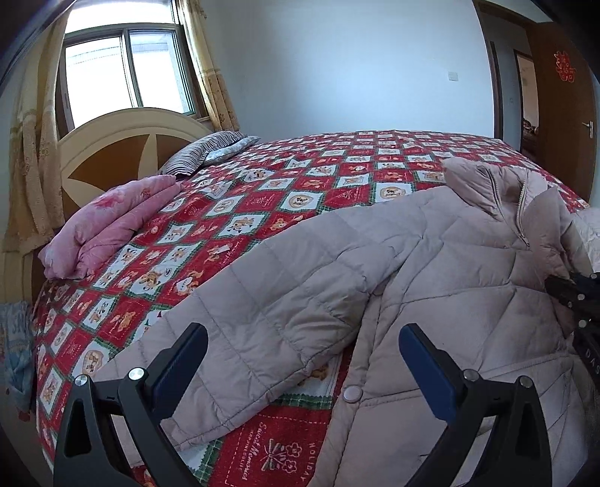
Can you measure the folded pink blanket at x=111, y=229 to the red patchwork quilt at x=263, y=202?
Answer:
Somewhere around 18.0 inches.
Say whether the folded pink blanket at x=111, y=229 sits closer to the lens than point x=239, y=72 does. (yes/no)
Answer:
yes
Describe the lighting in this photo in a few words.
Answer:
Daylight from window, somewhat dim indoors
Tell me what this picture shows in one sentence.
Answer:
A light-coloured quilted jacket lies spread on a bed with a red patterned cover, with black gripper fingers in the foreground and a window, pillows and an open door in the background.
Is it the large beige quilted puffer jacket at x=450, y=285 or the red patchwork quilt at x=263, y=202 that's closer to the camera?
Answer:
The closer one is the large beige quilted puffer jacket.
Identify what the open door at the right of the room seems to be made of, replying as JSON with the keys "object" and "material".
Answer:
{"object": "door", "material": "wood"}
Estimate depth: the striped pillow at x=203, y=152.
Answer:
43.0 inches.
